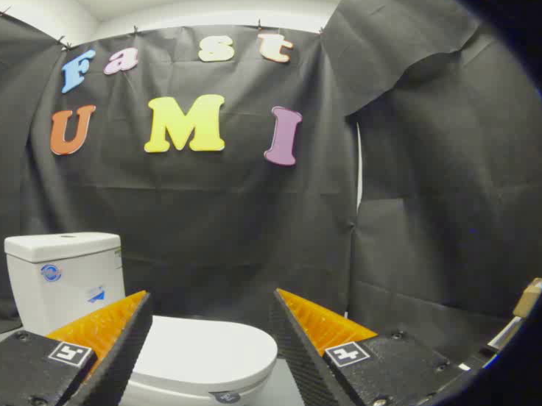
The 3D distance between the black cloth wall at <194, 229> and point <64, 193> comes to 75.8 centimetres.
In this image, the depth of the black cloth wall at <194, 229> is roughly 104.6 centimetres.
The z-distance from the camera to point <342, 76> is 100.5 centimetres.
Point <267, 187> sits 107.9 centimetres from the camera.
Point <267, 187> lies at a distance from point <177, 70> of about 82.3 centimetres.
The distance from point <342, 76> to point <97, 47> is 149.1 centimetres.
Relative to the camera, point <64, 193> sits at a depth of 89.4 centimetres.
As the crow flies, point <345, 228> to point <199, 195> is 67.3 centimetres.
